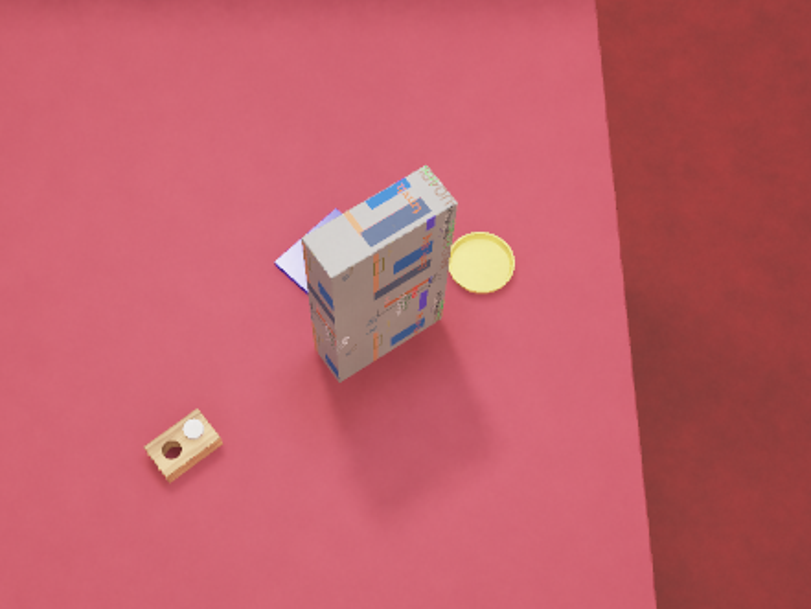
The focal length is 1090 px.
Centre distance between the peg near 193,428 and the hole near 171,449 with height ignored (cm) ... 3
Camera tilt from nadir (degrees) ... 25
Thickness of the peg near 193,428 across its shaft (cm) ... 2
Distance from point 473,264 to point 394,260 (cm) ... 23
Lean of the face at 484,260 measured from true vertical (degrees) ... 90
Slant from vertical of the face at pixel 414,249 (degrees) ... 0
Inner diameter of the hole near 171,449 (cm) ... 2
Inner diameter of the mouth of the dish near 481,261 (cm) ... 6
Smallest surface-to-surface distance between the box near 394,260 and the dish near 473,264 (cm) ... 3
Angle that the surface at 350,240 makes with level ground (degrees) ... 0
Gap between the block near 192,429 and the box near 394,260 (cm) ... 13
